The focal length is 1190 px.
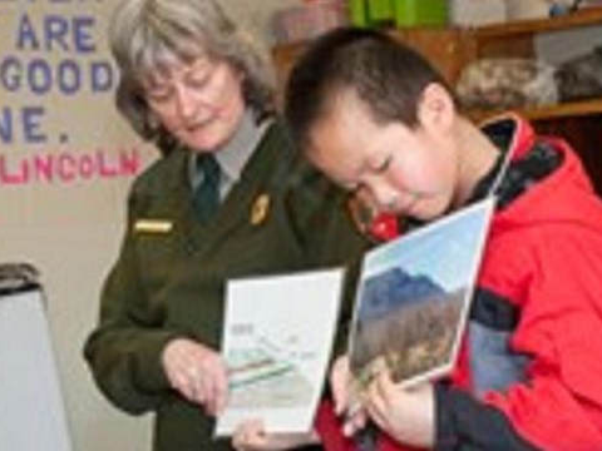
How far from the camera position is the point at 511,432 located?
916 mm

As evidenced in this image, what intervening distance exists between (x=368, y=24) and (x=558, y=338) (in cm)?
202

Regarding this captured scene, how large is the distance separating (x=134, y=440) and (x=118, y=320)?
5.00 feet

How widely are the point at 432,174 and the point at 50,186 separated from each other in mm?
1904

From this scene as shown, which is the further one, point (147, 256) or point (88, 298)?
point (88, 298)

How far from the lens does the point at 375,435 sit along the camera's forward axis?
1.07 metres

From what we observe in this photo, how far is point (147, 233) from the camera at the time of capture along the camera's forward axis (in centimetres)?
147

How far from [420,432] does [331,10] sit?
2.10 metres

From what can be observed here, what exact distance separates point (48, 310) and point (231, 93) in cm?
148

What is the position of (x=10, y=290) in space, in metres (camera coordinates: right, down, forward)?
(-0.53, 0.12, 2.19)

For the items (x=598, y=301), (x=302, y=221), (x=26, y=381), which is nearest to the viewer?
(x=598, y=301)

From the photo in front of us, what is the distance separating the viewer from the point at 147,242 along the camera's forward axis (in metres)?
1.47

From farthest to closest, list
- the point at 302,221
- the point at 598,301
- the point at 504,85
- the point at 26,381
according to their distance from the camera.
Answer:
the point at 504,85
the point at 26,381
the point at 302,221
the point at 598,301

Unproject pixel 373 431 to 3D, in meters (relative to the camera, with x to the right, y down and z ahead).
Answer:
(0.06, 0.19, 1.07)

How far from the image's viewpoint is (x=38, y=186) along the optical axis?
2756 mm

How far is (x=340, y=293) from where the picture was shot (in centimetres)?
116

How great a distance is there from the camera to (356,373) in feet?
3.48

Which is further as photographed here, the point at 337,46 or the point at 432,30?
the point at 432,30

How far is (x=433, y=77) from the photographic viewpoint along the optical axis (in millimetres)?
1043

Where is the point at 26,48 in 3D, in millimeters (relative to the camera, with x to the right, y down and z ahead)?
(-625, -405, 2719)

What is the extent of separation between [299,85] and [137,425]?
2.06 metres

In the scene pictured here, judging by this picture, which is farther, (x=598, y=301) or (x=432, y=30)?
(x=432, y=30)

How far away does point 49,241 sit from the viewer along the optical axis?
2791 mm
